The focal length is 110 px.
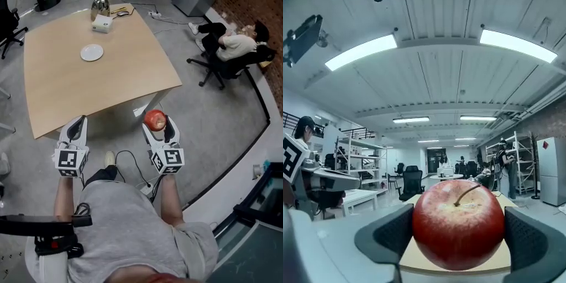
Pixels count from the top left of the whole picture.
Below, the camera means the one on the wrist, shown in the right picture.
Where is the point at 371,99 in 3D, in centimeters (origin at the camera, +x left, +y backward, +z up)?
(147.8, -303.5, 113.7)

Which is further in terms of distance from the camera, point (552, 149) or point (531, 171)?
point (531, 171)

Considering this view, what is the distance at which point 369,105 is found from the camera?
3.309 meters

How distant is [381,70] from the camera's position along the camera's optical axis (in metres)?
2.049

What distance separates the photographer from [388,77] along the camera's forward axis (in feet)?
7.412

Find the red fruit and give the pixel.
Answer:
[460,224]

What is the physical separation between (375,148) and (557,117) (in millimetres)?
5837

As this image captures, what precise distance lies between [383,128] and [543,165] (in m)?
5.938

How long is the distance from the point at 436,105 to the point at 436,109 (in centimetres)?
11.4

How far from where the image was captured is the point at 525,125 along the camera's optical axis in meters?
2.688

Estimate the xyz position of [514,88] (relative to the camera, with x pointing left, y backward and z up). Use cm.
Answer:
(-204.6, -196.9, 138.1)

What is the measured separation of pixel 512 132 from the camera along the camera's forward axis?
137.15 inches

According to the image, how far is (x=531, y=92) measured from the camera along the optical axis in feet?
6.206

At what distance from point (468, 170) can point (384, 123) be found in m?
3.978

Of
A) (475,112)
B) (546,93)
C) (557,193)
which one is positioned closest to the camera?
(557,193)

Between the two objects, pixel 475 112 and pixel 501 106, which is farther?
pixel 475 112

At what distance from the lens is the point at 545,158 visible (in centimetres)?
137.6

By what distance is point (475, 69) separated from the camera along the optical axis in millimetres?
1793
